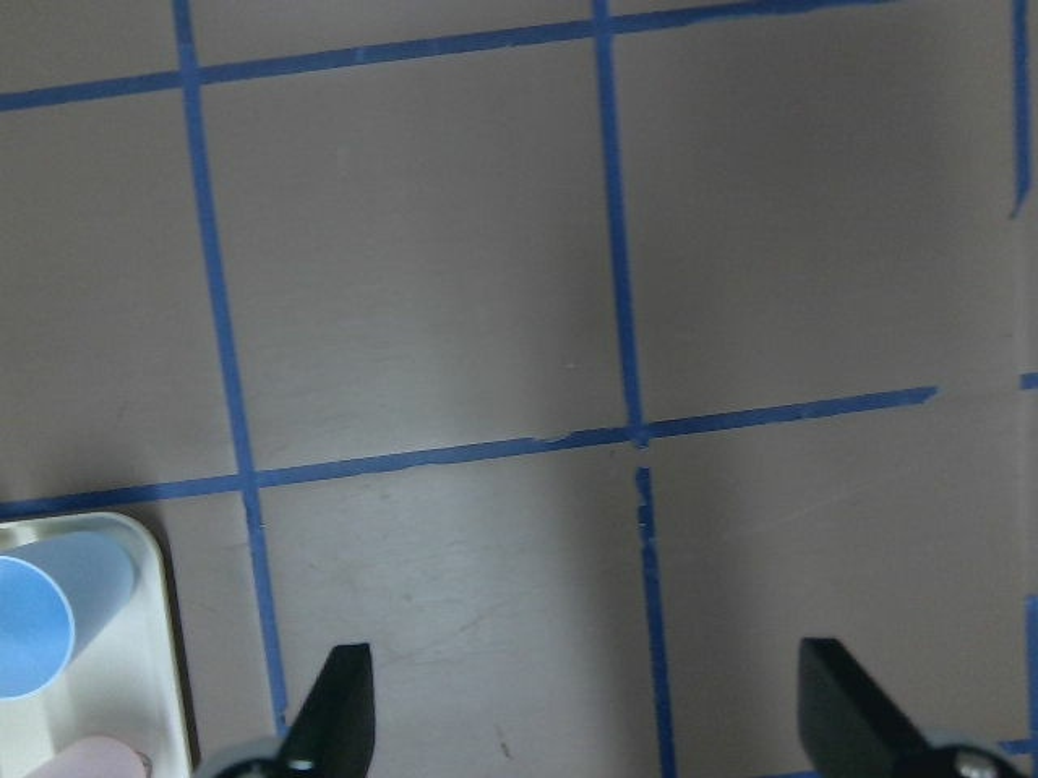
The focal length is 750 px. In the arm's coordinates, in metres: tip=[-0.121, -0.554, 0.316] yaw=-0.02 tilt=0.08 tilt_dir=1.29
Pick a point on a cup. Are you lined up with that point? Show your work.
Cup: pixel (67, 584)
Where the gripper would land: (538, 465)
Gap right in the image ~ -0.246 m
Gap up in the image ~ -0.046 m
Image right, in the arm's axes = (cos(yaw), sin(yaw)) = (cos(-0.02), sin(-0.02)) = (1.000, -0.020)
Image up, in the arm's axes = (-sin(yaw), cos(yaw)) = (0.020, 1.000)
Move = gap right * image right + gap up * image up = -0.246 * (1.000, -0.020) + (-0.046) * (0.020, 1.000) = (-0.247, -0.041) m
Target = tip + move = (-0.121, -0.554) + (-0.247, -0.041) = (-0.368, -0.595) m
Distance to move = sqrt((-0.247)**2 + (-0.041)**2) = 0.250 m
Lined up (within 0.02 m)? 0.250 >= 0.02, so no
